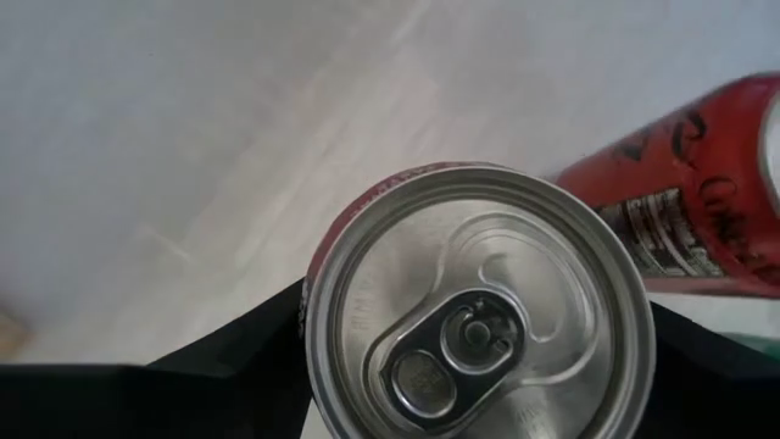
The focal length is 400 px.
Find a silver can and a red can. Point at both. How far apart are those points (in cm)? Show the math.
Silver can: at (480, 339), depth ≈ 6.5 cm
Red can: at (678, 184), depth ≈ 11.2 cm
Gap in the image plane ≈ 7.4 cm
Depth gap = 11.2 − 6.5 = 4.7 cm
Distance = √(gap in the image plane² + depth gap²) = √(7.4² + 4.7²) = 8.8 cm
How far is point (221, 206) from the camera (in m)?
0.21
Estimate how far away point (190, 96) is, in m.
0.21
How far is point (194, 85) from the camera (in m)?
0.21
